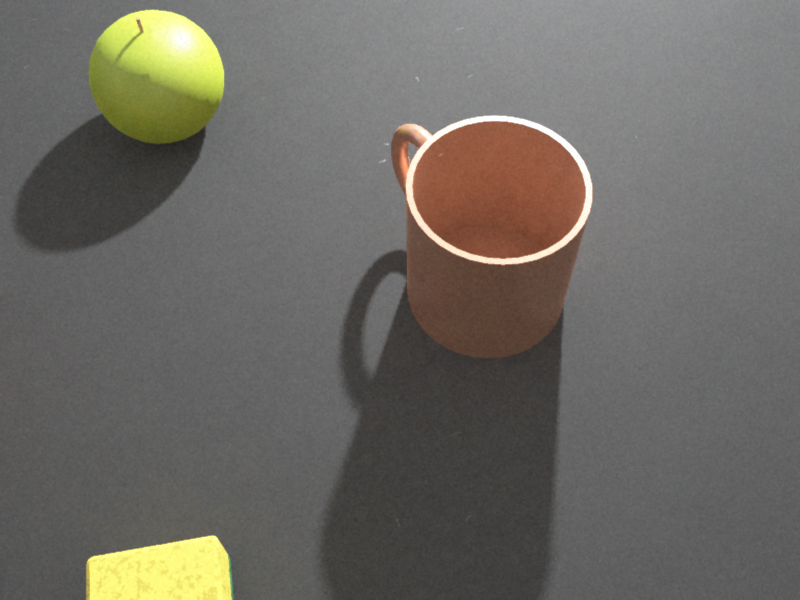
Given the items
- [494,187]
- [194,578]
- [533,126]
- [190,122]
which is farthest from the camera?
[190,122]

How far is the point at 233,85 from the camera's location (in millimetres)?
611

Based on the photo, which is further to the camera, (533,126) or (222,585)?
(533,126)

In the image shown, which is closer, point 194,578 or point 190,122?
point 194,578

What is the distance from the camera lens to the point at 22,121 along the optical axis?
59.7 centimetres

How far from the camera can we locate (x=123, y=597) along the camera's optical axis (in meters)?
0.41

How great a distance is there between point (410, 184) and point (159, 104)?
179 millimetres

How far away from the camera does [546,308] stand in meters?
0.48

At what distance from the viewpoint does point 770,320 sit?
514 mm

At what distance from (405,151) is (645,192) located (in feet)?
0.52

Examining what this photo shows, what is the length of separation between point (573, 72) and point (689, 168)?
0.10 metres

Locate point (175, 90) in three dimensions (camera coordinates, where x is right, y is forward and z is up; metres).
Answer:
(-0.131, 0.533, 0.123)

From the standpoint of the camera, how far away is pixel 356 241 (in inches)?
21.47

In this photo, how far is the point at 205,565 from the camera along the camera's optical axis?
16.25 inches

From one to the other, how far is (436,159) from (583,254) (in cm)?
11.9

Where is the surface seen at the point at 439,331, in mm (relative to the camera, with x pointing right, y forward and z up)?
(22, 498, -17)

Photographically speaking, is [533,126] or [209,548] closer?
[209,548]

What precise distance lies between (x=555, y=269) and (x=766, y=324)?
0.15 meters

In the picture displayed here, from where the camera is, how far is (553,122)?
59.1cm

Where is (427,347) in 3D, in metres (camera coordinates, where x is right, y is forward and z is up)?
(0.015, 0.508, -0.027)

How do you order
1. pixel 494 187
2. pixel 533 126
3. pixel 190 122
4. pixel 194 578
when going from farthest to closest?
pixel 190 122
pixel 494 187
pixel 533 126
pixel 194 578

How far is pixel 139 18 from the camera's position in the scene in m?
0.52
